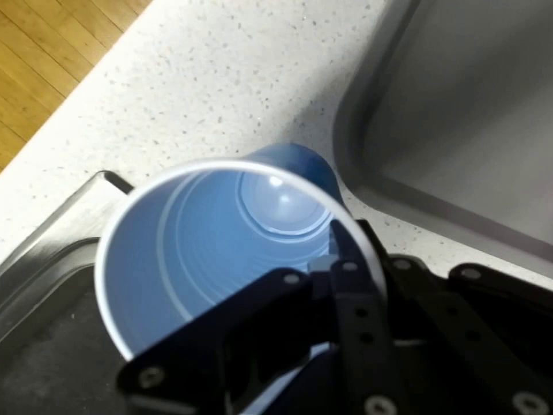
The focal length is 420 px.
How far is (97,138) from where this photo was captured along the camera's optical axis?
0.886ft

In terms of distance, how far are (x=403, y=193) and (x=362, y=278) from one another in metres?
0.182

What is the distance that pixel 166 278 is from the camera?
0.591 ft

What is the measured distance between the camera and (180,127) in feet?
0.881

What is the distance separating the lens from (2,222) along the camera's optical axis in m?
0.295

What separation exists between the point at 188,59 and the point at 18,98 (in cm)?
108.1

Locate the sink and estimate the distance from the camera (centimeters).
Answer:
(87,212), 29.3 centimeters

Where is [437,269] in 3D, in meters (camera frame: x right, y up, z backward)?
(0.124, -0.048, -0.324)

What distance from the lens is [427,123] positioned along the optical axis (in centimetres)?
27.0

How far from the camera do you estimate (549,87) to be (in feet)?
0.861

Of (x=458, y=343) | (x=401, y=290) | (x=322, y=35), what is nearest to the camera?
(x=458, y=343)

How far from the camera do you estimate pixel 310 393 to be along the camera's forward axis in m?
0.083

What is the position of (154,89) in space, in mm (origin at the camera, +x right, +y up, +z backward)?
(-75, 72, -258)

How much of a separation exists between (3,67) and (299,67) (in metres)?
1.117

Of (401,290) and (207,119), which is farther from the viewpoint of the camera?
(207,119)

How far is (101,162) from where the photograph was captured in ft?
0.910

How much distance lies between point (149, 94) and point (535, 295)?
22.8cm

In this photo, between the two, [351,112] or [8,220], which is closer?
[351,112]
